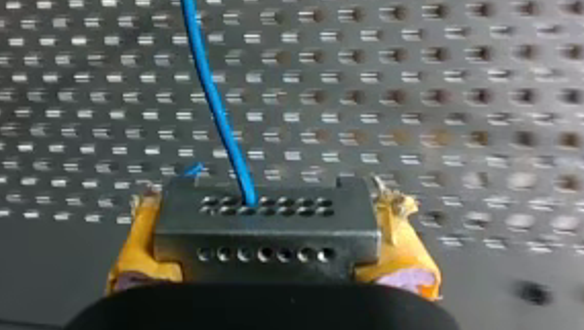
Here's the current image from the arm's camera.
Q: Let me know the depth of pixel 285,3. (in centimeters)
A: Approx. 33.5 centimeters.
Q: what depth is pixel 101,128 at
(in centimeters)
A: Approx. 36.8 centimeters.
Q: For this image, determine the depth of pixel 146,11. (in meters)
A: Approx. 0.354 meters.
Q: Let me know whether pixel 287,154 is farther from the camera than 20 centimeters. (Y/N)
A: Y.
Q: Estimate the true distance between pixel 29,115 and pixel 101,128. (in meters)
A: Approx. 0.050 meters.
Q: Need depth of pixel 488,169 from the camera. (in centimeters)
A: Approx. 32.0 centimeters.
